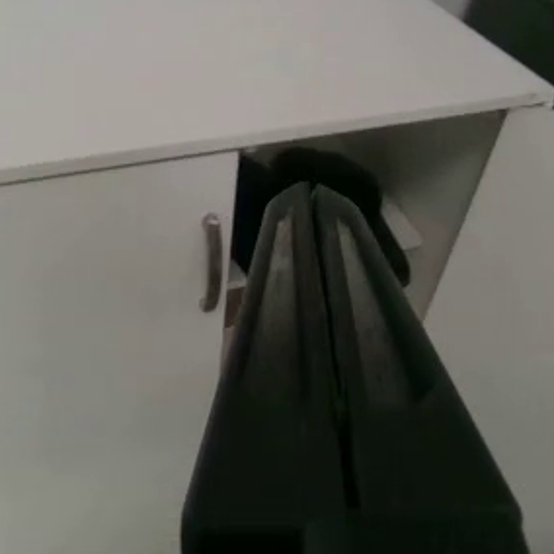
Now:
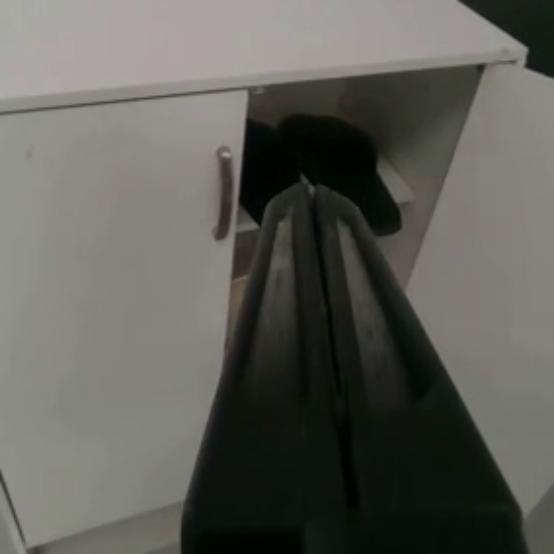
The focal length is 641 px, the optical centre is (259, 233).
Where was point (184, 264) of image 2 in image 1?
[169, 338]
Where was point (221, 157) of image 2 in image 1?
[208, 224]
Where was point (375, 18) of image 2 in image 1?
[384, 55]
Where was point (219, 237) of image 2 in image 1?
[208, 308]
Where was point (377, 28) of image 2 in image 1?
[386, 67]
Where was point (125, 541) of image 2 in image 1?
out of view
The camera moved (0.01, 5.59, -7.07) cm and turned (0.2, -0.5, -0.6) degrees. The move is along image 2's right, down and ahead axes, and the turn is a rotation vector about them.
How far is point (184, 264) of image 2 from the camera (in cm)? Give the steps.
In image 1: (169, 338)
Lens distortion: small
Without the rotation = (169, 338) rotated by (-0.2, 0.5, 0.6) degrees = (174, 339)
Shift in y = 339 - 264 = 75 px
Pixels from centre = 339 - 233 = 106 px
Depth = (focal length * move down - pixels from centre * move ahead) / shift = (641 * 5.59 - 106 * (-7.07)) / 75 = (3583.19 - (-749.42)) / 75 = 4332.61 / 75 = 57.8 cm
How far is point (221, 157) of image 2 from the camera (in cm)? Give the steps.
In image 1: (208, 224)
Lens distortion: small
Without the rotation = (208, 224) rotated by (-0.2, 0.5, 0.6) degrees = (214, 226)
Shift in y = 226 - 157 = 69 px
Pixels from centre = 226 - 233 = -7 px
Depth = (focal length * move down - pixels from centre * move ahead) / shift = (641 * 5.59 - (-7) * (-7.07)) / 69 = (3583.19 - 49.49) / 69 = 3533.7 / 69 = 51.2 cm
